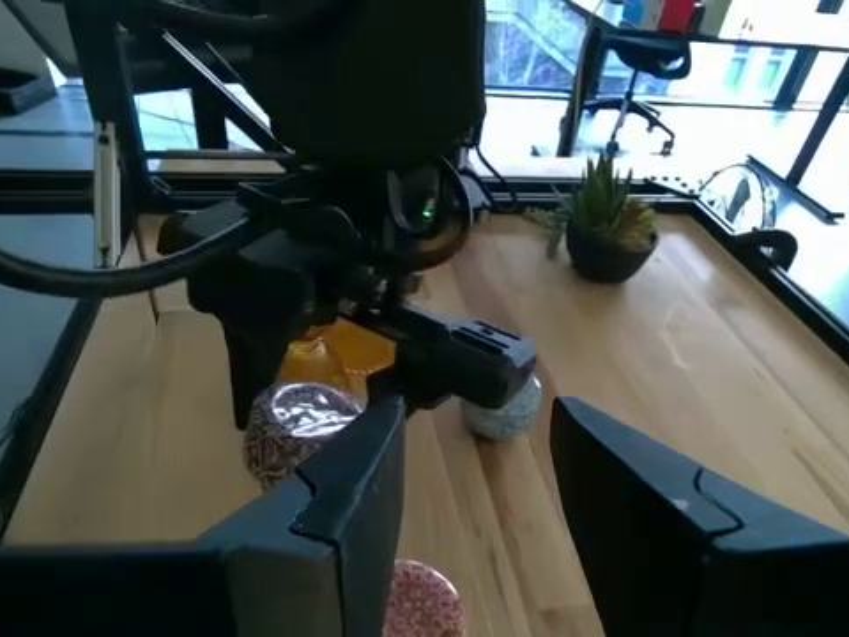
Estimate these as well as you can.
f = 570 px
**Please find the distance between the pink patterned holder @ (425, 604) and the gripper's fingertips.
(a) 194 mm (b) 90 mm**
a

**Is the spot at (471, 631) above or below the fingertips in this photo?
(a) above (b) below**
b

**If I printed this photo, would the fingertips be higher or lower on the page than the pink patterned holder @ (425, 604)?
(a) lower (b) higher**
b

